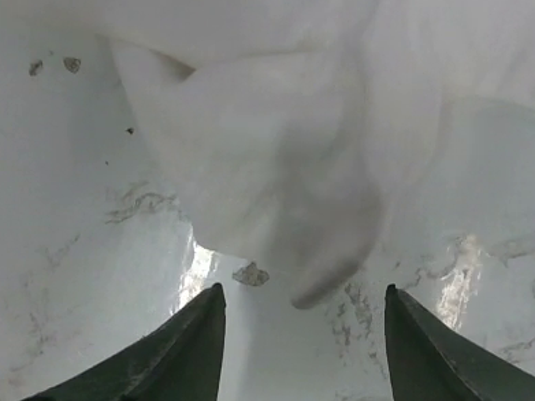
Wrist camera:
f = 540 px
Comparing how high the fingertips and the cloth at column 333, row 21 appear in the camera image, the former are lower.
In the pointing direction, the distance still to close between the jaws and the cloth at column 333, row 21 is 2.7in.
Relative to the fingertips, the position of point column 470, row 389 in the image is lower.
